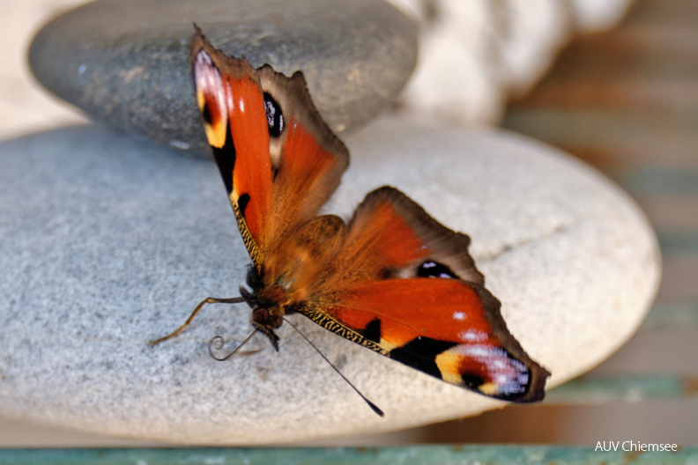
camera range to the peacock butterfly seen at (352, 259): 4 in
